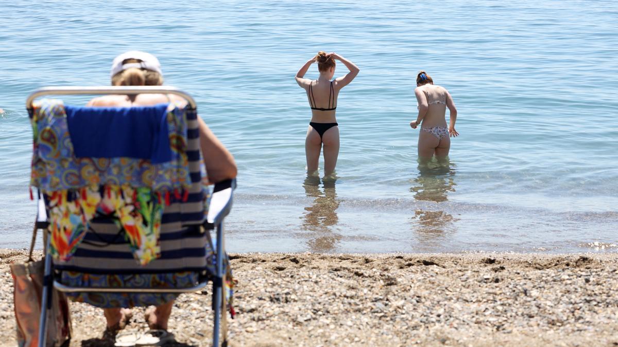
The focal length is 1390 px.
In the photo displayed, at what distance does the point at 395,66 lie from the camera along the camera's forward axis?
32.4 m

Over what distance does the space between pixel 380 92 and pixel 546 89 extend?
329 cm

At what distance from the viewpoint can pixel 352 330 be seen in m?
6.84

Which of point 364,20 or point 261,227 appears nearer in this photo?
point 261,227

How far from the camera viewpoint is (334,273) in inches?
334

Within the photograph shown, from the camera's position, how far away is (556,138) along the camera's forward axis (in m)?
20.6

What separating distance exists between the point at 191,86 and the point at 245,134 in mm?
7287

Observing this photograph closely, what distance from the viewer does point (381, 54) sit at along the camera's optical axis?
35312mm

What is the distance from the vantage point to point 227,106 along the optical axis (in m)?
25.1

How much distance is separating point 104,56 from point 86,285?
3026 centimetres

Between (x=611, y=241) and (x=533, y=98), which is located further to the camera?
(x=533, y=98)

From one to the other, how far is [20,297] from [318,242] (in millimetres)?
5732

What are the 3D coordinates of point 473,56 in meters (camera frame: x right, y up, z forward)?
(4.12, 2.92, 34.81)

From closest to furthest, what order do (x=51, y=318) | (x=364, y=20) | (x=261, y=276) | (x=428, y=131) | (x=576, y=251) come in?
(x=51, y=318) < (x=261, y=276) < (x=576, y=251) < (x=428, y=131) < (x=364, y=20)

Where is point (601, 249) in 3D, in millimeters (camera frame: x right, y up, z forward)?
(2319, -600, 11023)

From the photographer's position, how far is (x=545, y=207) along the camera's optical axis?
44.5 ft

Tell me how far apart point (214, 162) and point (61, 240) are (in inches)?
29.0

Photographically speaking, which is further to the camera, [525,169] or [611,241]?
[525,169]

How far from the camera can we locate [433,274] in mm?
8469

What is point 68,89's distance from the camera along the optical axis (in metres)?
5.11

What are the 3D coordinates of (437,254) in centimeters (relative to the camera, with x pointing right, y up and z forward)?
(95, -60, 1027)

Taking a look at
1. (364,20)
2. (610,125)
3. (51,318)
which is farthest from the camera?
(364,20)

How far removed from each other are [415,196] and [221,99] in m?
11.7
